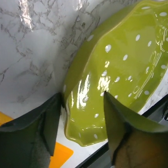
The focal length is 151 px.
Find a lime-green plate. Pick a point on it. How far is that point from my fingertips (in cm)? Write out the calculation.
Where the fingertips would meet: at (81, 95), depth ~ 14.9 cm
Lime-green plate: at (130, 60), depth ~ 18.7 cm
Forward = object depth - fingertip depth = 18.7 - 14.9 = 3.8 cm
Right of the fingertips ~ 6.1 cm
Down from the fingertips ~ -3.8 cm
Total distance = sqrt(forward**2 + right**2 + down**2) = sqrt(3.8**2 + 6.1**2 + (-3.8)**2) = 8.1 cm
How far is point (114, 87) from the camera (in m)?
0.196
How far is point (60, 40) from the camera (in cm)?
12.1
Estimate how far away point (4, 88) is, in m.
0.112
